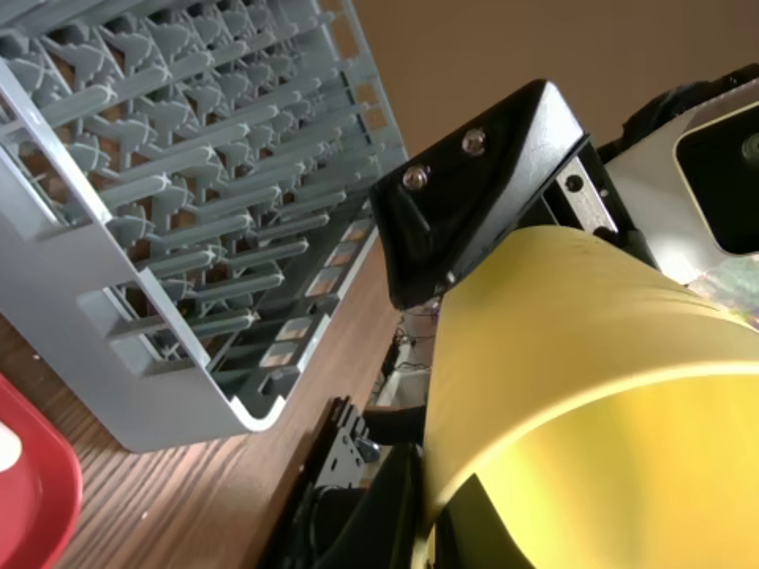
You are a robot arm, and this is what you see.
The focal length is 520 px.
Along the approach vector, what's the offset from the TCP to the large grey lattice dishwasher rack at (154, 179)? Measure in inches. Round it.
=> 9 in
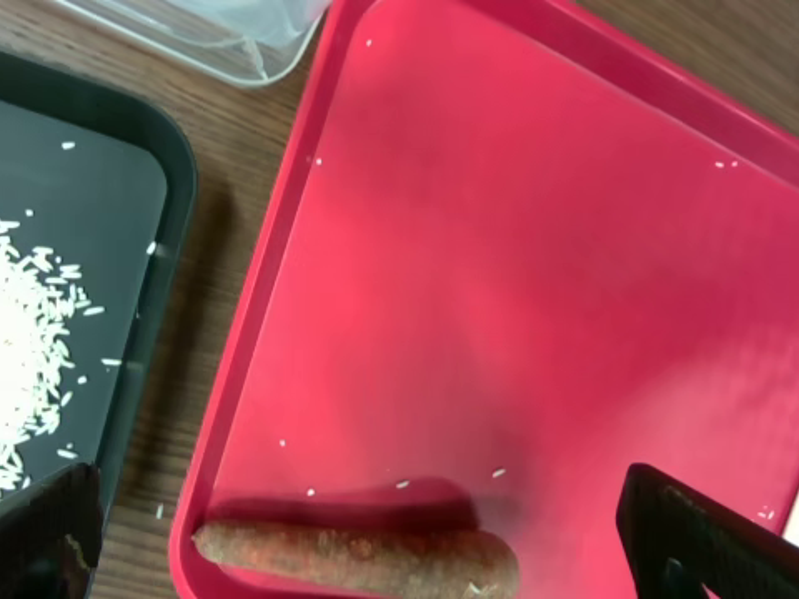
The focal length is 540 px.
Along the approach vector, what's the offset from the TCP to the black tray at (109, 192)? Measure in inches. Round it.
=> 5 in
